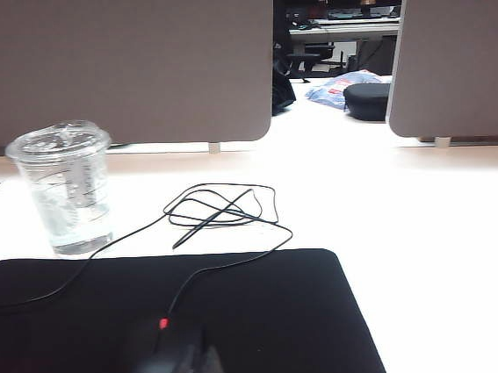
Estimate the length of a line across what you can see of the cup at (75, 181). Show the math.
Actual size ≈ 13.4 cm
Endpoints: (48, 127), (106, 242)
Size in pixels = √((106 − 48)² + (242 − 127)²) = 129 px
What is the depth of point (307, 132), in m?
0.835
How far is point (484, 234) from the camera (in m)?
0.459
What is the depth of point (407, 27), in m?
0.636
